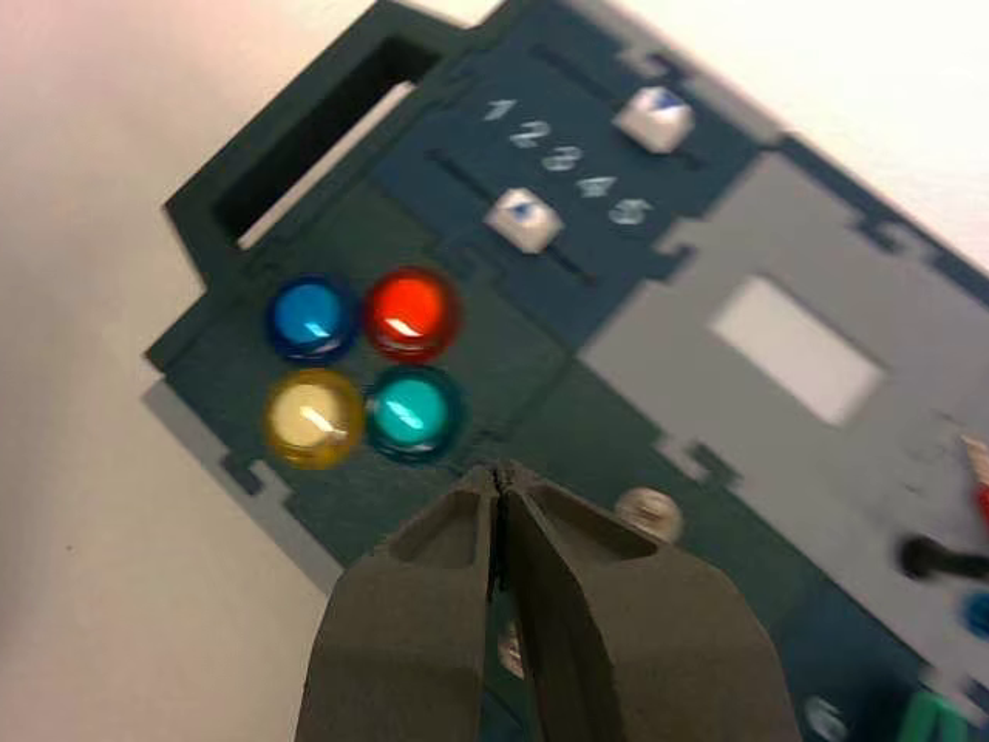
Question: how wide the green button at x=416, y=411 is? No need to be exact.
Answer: About 3 centimetres.

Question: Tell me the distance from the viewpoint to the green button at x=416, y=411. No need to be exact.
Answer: About 21 centimetres.

